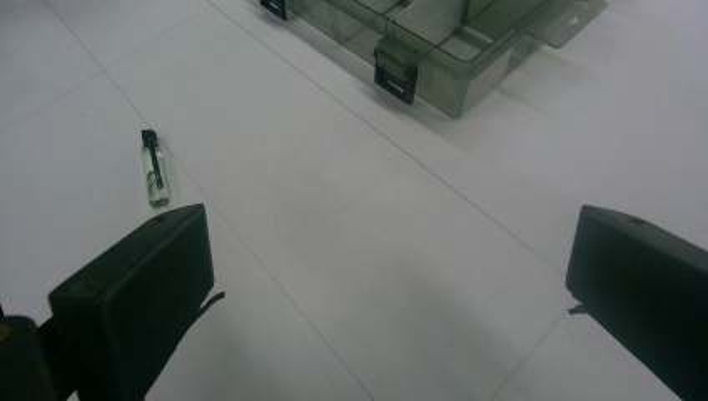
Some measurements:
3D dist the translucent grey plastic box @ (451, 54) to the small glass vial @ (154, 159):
18 centimeters
